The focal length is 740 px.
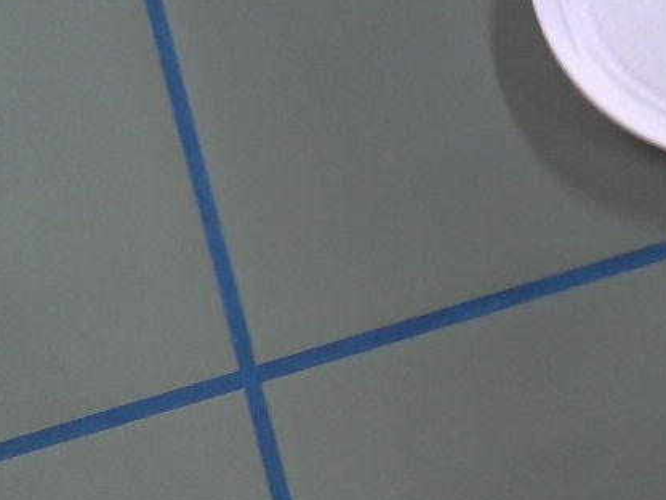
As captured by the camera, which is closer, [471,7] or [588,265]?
[588,265]

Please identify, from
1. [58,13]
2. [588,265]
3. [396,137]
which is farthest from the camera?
[58,13]

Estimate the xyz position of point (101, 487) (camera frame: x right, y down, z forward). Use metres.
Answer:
(-0.124, 0.128, 0.404)

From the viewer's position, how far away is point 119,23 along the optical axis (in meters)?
0.453

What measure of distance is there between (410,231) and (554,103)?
108mm

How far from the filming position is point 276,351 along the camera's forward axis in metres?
0.405

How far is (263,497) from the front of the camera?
0.392 metres

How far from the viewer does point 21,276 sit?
430mm

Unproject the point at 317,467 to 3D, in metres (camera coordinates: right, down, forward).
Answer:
(-0.008, 0.115, 0.391)

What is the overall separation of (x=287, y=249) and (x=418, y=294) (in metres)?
0.076

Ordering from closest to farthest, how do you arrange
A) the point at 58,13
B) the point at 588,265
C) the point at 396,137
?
the point at 588,265
the point at 396,137
the point at 58,13

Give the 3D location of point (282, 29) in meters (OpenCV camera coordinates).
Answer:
(-0.028, -0.124, 0.438)

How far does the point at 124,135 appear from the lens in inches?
17.29

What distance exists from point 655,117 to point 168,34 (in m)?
0.275

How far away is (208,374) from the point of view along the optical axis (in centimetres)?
40.7

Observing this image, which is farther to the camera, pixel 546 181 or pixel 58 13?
pixel 58 13

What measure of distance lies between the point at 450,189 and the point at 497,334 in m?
0.083

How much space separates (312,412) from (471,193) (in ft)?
0.483

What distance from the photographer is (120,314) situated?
1.376ft

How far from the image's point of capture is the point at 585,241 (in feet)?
1.294

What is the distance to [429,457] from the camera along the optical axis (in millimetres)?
385

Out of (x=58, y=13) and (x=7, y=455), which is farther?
(x=58, y=13)

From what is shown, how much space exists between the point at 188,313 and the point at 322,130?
0.411 ft
